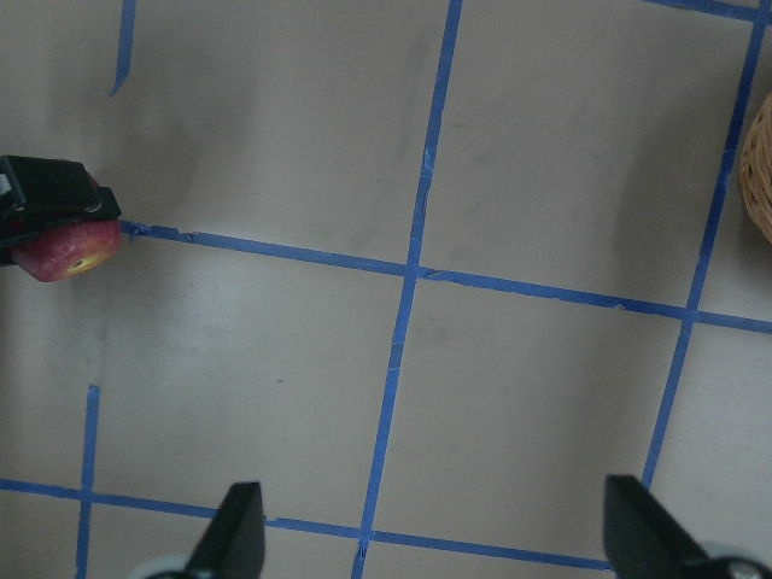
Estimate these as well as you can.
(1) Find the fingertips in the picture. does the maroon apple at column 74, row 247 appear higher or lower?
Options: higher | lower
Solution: higher
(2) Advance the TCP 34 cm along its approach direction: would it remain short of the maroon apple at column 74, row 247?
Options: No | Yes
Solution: No
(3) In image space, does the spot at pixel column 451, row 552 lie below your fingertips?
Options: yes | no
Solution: yes
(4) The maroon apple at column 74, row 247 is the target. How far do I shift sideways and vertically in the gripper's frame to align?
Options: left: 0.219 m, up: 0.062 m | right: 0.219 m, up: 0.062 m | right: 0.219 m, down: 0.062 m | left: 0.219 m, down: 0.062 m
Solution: left: 0.219 m, up: 0.062 m
